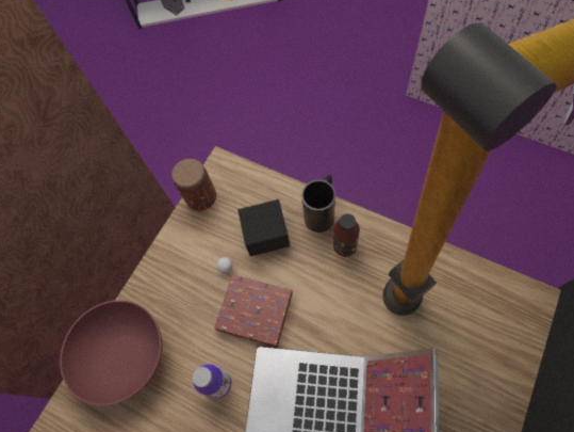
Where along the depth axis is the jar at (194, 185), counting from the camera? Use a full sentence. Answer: In this image, the depth of the jar at (194, 185) is roughly 94.7 centimeters.
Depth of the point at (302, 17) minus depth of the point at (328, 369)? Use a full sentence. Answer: The depth offset of the point at (302, 17) relative to the point at (328, 369) is 147.2 centimeters.
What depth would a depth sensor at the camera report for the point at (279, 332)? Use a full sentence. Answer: The point at (279, 332) is at a depth of 90.6 centimeters.
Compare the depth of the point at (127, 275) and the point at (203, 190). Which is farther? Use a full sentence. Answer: Looking at the point at (127, 275) and the point at (203, 190), the one further back is the point at (127, 275).
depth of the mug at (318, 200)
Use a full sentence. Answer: From the viewpoint of this photo, the mug at (318, 200) is 100.9 centimeters away.
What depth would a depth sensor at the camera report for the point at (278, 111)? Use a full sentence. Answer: From the look of it, the point at (278, 111) is 213.8 centimeters from the camera.
